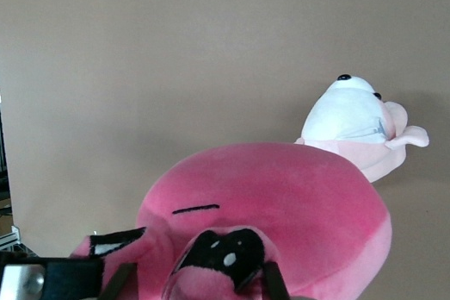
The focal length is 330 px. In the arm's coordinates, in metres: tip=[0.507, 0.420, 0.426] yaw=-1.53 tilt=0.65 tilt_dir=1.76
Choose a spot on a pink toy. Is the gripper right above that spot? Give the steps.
Pink toy: at (233, 209)
Spot straight below the gripper: (197, 276)
Offset right in the image ≈ 0.002 m
Offset up in the image ≈ 0.027 m
Image right, in the arm's axes = (cos(yaw), sin(yaw)) = (cos(-1.53), sin(-1.53)) = (0.041, -0.999)
Image up, in the arm's axes = (-sin(yaw), cos(yaw)) = (0.999, 0.041)
Move = offset right × image right + offset up × image up = 0.002 × (0.041, -0.999) + 0.027 × (0.999, 0.041) = (0.027, -0.001) m
New position = tip + move = (0.507, 0.420) + (0.027, -0.001) = (0.534, 0.419) m
Distance to move = √(0.027² + (-0.001)²) = 0.027 m
Lined up (within 0.02 m)? 0.027 ≥ 0.02, so no
